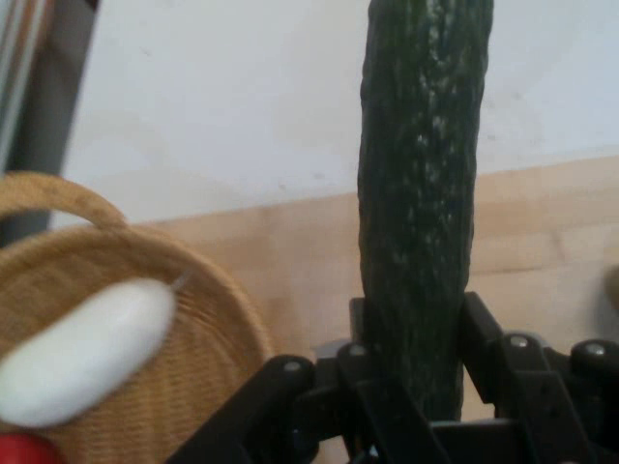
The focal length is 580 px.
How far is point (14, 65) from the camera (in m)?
0.504
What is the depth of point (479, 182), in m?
0.401
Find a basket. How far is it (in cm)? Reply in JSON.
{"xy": [184, 387], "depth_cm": 39.3}
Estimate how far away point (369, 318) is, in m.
0.167
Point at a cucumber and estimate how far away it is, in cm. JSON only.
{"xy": [421, 193], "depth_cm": 15.2}
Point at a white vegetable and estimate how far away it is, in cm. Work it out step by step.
Position in the image: (82, 353)
Endpoints: (61, 318), (111, 390)
Size in pixels = √((111 - 61)² + (390 - 318)²) = 88 px
True size ≈ 5.6 cm
Depth = focal length · true size / size in pixels = 580 · 5.6 / 88 = 36.9 cm
